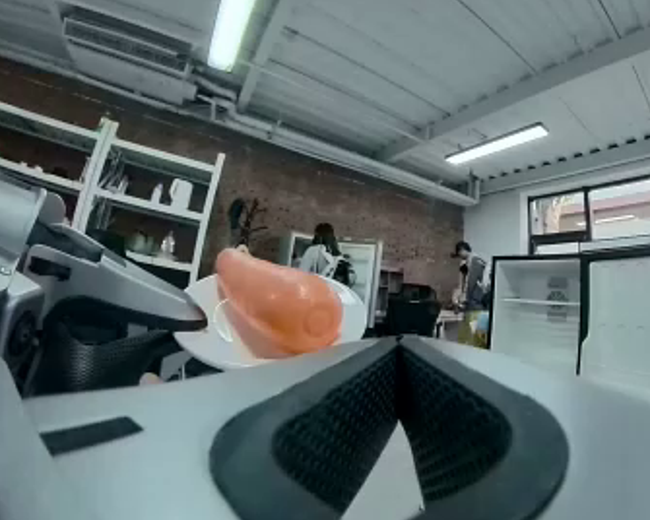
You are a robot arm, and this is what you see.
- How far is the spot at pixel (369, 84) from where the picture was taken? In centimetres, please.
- 241.3 cm.
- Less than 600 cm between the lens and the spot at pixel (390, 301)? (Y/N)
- Y.
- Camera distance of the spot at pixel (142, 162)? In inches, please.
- 104.1 in.
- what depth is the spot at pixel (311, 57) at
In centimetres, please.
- 219.4 cm.
